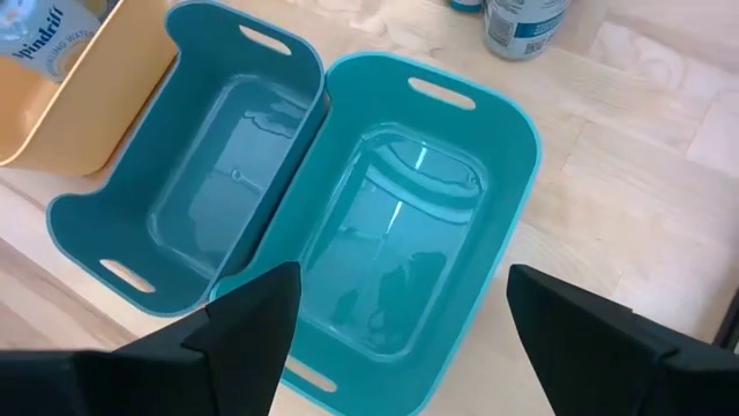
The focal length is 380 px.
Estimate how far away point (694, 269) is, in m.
0.255
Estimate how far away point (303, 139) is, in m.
0.247
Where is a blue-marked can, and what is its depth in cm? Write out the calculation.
Position in the image: (522, 21)
Edges: (485, 30), (555, 30)
Apparent size = 555 - 485 = 70 px
Actual size ≈ 4.9 cm
Distance = focal length * actual size / apparent size = 380 * 4.9 / 70 = 26.6 cm
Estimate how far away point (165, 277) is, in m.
0.289
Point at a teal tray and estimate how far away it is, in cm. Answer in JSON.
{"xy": [394, 223], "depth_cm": 29.4}
